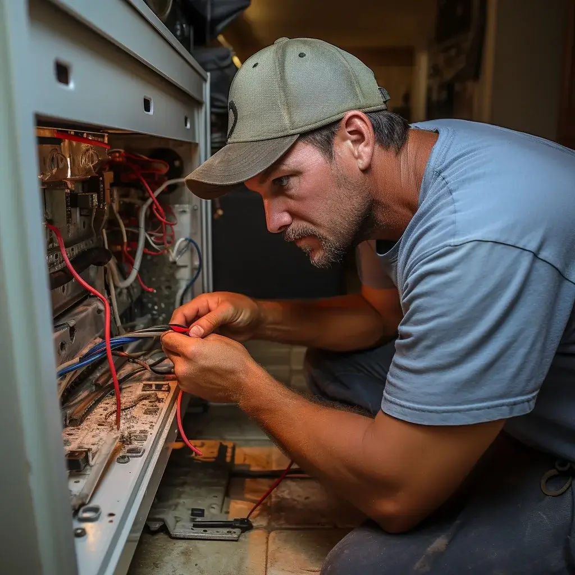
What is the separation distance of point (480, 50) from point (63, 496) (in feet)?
8.26

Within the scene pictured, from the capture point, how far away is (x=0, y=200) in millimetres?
494

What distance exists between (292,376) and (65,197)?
1195 mm

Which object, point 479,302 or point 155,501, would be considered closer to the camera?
point 479,302

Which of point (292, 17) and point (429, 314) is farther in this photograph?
point (292, 17)

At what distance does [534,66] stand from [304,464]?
7.15 ft

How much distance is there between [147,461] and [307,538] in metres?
0.50

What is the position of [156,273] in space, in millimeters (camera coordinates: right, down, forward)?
(-376, -41, 1579)

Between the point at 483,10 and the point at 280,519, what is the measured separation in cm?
227

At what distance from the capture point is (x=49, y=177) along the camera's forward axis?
0.94m

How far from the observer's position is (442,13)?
8.49 ft

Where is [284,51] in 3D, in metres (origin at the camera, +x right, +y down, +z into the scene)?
(0.00, -0.40, 0.93)

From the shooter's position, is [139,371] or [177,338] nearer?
[177,338]

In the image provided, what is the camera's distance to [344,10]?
2.65 metres

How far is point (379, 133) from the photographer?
92 cm

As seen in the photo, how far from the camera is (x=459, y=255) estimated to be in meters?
0.75

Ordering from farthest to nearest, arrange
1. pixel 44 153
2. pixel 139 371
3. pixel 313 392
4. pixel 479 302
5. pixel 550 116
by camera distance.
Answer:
pixel 550 116
pixel 313 392
pixel 139 371
pixel 44 153
pixel 479 302

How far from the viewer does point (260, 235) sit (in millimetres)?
2006

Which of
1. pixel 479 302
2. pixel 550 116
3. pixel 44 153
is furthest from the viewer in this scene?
pixel 550 116

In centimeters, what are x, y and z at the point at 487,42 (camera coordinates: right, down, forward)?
(88, -108, 242)

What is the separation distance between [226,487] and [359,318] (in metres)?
0.55

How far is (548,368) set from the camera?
32.4 inches

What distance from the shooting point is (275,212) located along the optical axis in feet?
3.17
